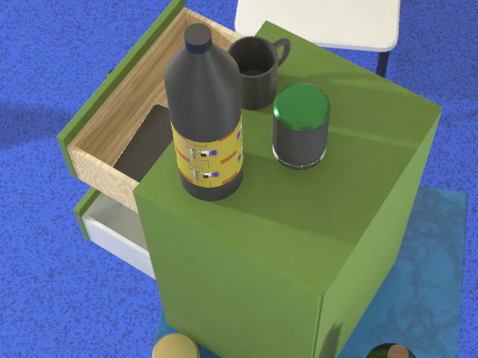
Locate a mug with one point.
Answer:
(257, 63)

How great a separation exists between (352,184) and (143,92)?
39.3 centimetres

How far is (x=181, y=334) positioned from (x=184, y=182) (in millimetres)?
519

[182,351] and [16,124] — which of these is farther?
[16,124]

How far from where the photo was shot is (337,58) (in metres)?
1.378

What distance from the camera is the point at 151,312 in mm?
2627

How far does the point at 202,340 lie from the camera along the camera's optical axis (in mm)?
1695

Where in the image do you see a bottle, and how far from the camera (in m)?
(205,115), 1.082 m

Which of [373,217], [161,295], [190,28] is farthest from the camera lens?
[161,295]

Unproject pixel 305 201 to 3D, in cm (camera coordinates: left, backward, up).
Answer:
(-9.0, -126.7, -3.0)

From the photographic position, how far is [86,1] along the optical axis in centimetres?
316.6

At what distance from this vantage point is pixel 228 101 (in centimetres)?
107.6

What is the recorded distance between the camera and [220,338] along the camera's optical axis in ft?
5.288

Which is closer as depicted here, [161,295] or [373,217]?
[373,217]

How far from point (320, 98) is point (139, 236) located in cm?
57.7

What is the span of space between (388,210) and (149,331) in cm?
138.6

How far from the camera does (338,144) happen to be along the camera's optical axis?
1.308 meters

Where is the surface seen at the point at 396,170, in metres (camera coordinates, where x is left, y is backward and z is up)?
(-0.217, -1.286, 0.012)

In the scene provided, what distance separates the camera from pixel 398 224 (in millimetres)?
1544
